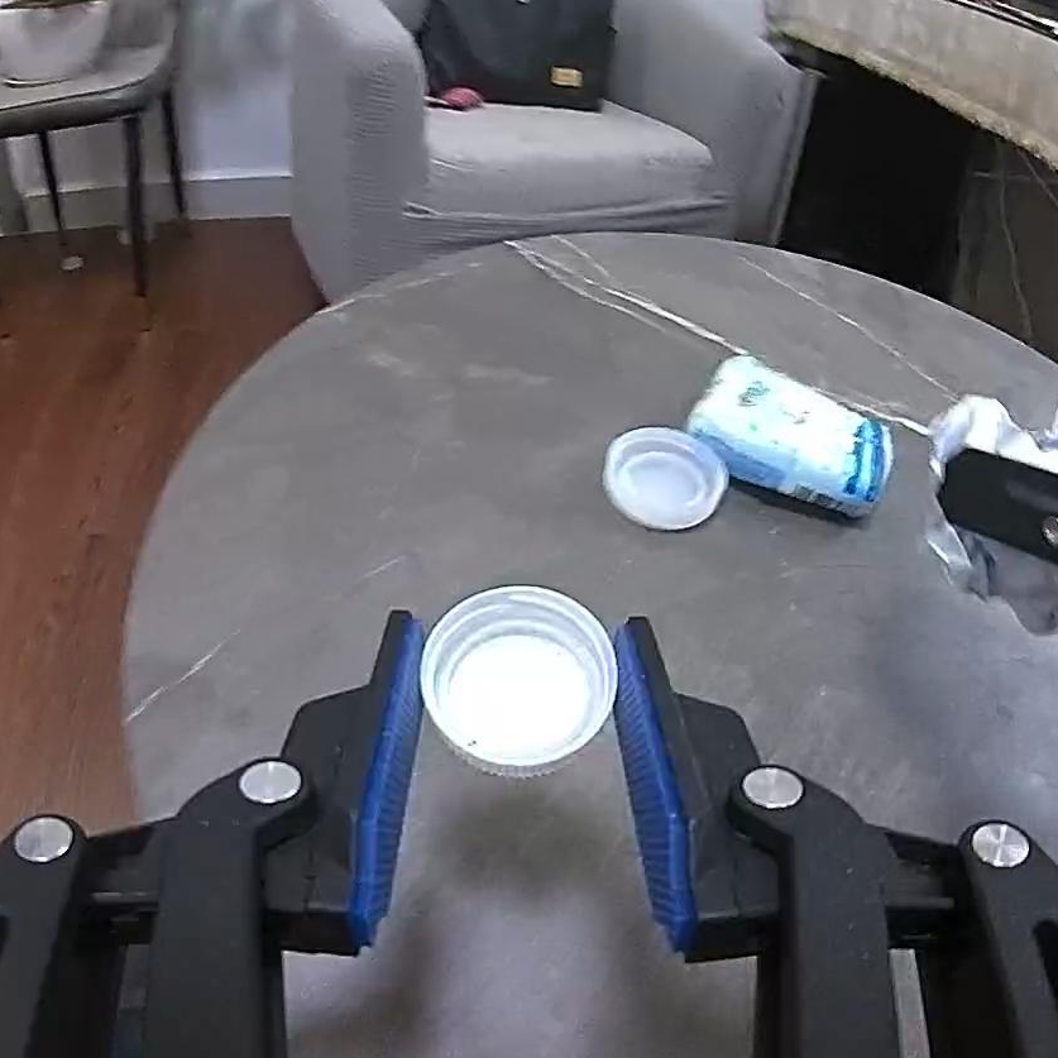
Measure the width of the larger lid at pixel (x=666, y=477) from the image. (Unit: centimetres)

4.3cm

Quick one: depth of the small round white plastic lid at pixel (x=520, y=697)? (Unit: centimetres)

12.0cm

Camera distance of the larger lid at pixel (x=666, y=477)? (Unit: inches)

10.3in

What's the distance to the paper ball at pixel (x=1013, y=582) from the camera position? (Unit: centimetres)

14.4cm

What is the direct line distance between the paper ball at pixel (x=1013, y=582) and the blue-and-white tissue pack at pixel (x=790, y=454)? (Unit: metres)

0.114m

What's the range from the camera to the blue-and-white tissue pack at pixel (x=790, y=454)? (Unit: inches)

10.0in

